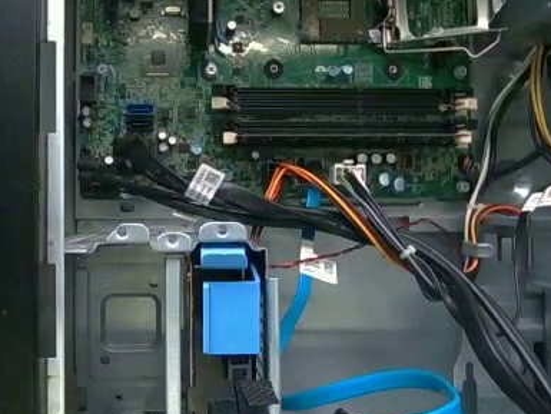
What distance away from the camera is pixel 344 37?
355 millimetres

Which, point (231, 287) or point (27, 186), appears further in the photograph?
point (231, 287)

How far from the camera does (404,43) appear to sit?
0.361m

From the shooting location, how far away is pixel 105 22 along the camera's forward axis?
1.091ft

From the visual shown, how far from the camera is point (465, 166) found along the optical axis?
361 millimetres

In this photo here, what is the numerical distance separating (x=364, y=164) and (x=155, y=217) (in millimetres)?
132

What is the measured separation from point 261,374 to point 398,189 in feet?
0.584

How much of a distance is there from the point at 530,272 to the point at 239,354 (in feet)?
0.597

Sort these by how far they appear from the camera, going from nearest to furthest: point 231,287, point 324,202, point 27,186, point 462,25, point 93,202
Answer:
point 27,186
point 231,287
point 324,202
point 93,202
point 462,25

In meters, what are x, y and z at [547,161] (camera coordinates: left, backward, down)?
(-0.174, -0.390, -0.030)

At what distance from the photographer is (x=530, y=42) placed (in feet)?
1.178

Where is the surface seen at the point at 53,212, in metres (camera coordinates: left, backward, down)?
(0.075, -0.186, 0.002)

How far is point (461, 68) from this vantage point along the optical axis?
0.369 m

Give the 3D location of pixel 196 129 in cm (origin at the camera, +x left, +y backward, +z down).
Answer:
(4.8, -34.2, -4.7)

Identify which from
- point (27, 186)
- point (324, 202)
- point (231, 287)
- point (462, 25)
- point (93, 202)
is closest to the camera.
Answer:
point (27, 186)

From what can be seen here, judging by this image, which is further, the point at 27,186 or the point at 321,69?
the point at 321,69

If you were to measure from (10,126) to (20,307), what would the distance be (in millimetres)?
60

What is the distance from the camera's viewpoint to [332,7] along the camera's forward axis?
1.167 feet

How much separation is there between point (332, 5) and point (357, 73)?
0.149 feet

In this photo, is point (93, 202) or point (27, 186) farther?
point (93, 202)

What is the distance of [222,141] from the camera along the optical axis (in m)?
0.344

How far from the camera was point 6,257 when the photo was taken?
0.580 feet

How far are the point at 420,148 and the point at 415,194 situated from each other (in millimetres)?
29
